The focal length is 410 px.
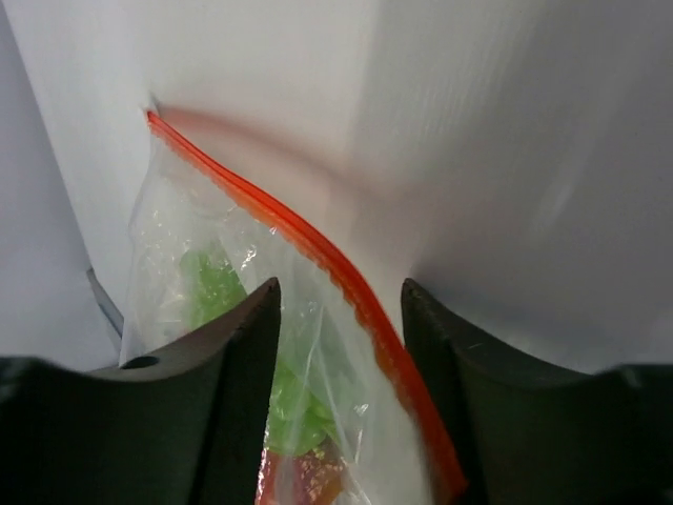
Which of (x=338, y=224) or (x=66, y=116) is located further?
(x=66, y=116)

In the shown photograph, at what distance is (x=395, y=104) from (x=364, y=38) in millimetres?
20

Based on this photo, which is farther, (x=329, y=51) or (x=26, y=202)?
(x=26, y=202)

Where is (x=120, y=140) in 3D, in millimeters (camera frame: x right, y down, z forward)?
(-164, -86, 303)

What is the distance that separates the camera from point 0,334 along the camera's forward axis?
2.266 feet

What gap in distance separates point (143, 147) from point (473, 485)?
27.7 centimetres

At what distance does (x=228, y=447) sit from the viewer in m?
0.085

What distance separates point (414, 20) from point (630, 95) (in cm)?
5.1

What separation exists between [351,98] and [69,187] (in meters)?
0.551

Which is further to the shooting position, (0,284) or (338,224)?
(0,284)

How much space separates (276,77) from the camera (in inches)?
5.60

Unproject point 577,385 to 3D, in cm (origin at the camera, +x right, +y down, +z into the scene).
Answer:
(2.4, 1.3, 4.2)

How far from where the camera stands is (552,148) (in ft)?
0.283

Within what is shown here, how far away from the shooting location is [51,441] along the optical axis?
0.039m

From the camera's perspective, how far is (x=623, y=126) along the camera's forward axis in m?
0.076

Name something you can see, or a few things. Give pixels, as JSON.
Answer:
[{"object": "zipper", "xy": [264, 205]}]

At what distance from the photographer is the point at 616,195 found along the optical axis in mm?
81

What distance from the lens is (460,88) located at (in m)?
0.096
